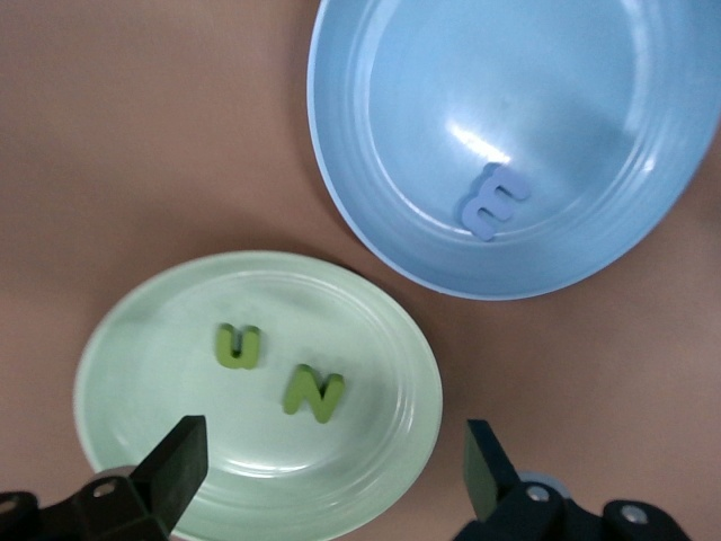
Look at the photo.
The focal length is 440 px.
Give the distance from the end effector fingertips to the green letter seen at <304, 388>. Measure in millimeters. 83 mm away.
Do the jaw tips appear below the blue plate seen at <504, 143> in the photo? Yes.
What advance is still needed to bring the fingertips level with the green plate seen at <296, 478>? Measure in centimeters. Roughly 10.3 cm ahead of the tips.
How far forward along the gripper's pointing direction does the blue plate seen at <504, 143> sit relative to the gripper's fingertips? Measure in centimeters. Around 6.1 cm forward.
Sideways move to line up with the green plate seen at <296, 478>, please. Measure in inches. 1.3 in to the left, more or less.
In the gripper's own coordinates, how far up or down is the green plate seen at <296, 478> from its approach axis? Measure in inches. Go 2.9 in down.
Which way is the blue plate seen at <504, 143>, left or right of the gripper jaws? Right, that's it.
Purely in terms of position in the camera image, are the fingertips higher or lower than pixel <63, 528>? In the camera image, the fingertips appear higher than pixel <63, 528>.
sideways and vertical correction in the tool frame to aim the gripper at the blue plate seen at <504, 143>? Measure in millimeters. It's 79 mm to the right and 122 mm up.
